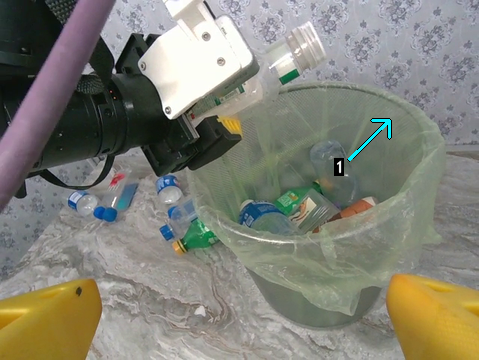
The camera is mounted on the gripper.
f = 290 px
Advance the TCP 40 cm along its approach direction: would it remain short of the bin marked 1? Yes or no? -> no
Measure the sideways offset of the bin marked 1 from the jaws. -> 17.9 cm right
